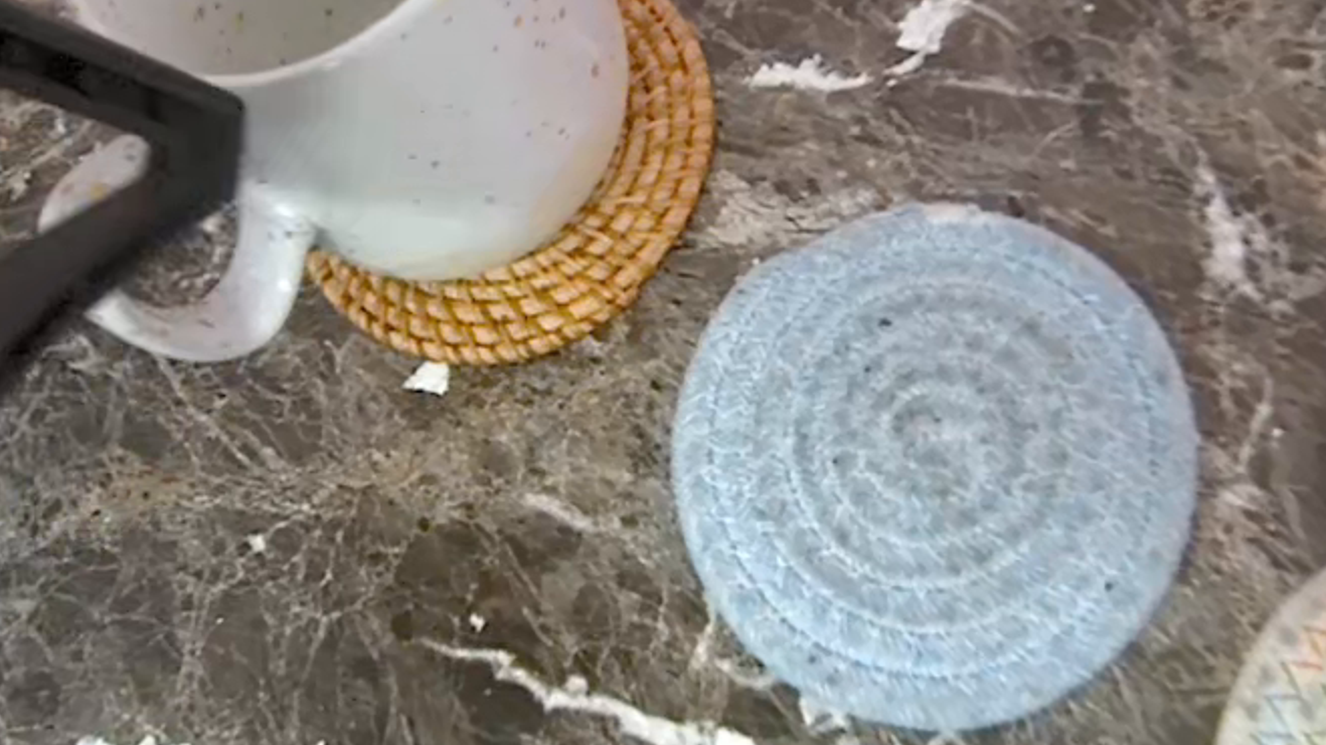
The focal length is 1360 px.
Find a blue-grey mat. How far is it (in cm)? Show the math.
Location: (930, 470)
Edges: (689, 557), (1186, 383)
Apparent size = √((1186 - 689)² + (557 - 383)²) = 527 px
Real size ≈ 10.7 cm
Distance from the camera = focal length · real size / apparent size = 1360 · 10.7 / 527 = 27.6 cm
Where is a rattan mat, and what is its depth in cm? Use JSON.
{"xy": [524, 282], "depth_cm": 31.6}
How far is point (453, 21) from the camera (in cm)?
23.5
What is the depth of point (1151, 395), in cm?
27.6
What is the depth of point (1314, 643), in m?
0.253
